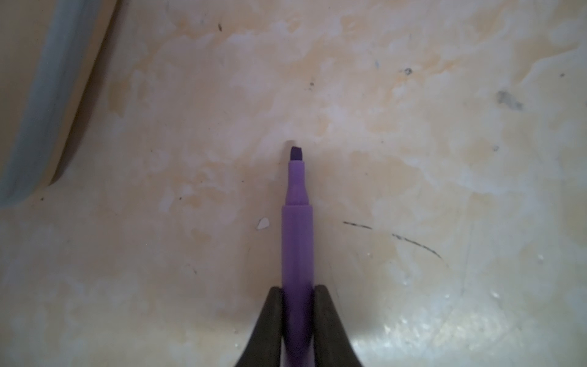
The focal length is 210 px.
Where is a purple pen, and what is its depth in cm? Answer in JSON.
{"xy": [302, 257], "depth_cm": 8.6}
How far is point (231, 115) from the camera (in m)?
0.110
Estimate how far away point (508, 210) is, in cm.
9.2
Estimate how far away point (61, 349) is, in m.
0.123
